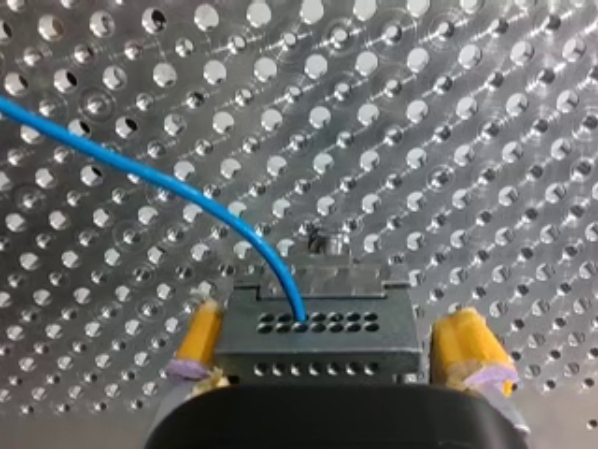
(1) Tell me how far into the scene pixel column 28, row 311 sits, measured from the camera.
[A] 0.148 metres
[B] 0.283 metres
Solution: [B]
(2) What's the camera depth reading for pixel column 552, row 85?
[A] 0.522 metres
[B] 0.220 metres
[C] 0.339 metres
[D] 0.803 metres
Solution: [B]
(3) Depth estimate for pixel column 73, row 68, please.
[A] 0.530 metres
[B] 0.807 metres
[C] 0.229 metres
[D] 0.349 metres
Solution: [C]
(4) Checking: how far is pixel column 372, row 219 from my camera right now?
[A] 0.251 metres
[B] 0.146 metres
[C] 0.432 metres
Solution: [A]
